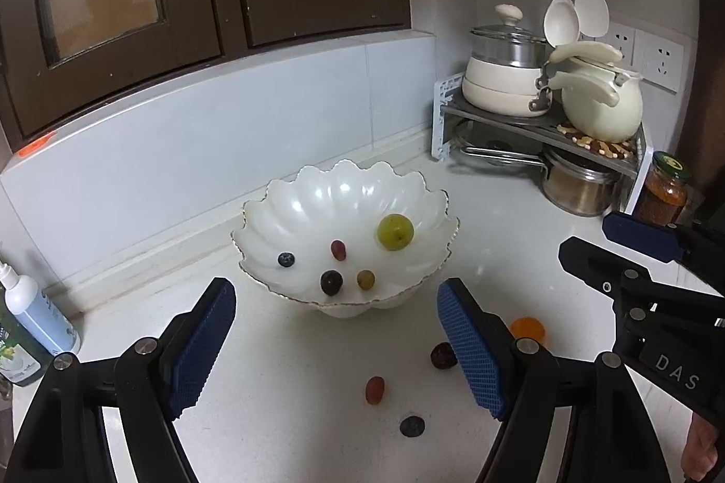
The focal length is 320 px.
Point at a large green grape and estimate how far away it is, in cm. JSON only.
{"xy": [396, 232], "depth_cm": 40.5}
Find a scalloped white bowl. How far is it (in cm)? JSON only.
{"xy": [298, 208], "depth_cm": 49.0}
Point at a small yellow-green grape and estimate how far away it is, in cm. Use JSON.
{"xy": [366, 278], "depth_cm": 36.8}
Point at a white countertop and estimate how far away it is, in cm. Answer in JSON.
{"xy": [288, 390], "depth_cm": 27.9}
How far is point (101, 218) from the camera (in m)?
0.353
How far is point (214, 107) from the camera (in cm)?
39.3
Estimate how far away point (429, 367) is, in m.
0.285
